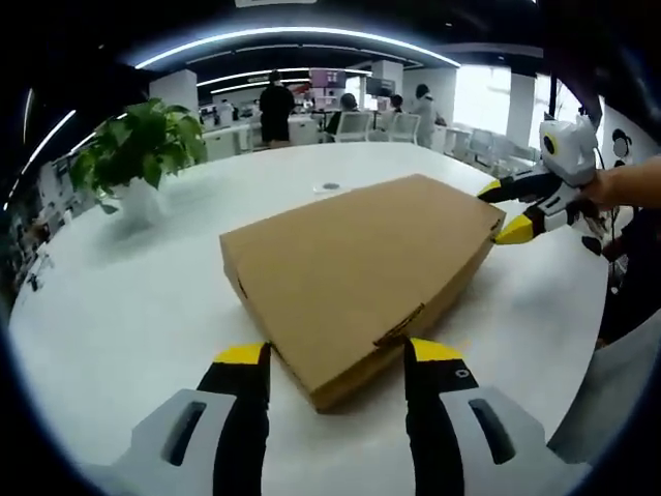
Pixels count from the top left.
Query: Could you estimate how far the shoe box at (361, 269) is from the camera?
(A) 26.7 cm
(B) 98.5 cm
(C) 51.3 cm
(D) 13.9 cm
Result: D
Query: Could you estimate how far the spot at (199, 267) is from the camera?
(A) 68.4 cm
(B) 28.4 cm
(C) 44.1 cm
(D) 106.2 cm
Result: B
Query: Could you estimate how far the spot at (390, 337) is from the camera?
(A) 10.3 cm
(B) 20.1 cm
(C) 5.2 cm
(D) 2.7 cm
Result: A
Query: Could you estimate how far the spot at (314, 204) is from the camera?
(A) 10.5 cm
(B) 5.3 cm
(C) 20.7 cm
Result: C
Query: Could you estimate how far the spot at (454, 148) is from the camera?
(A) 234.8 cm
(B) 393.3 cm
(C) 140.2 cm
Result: B
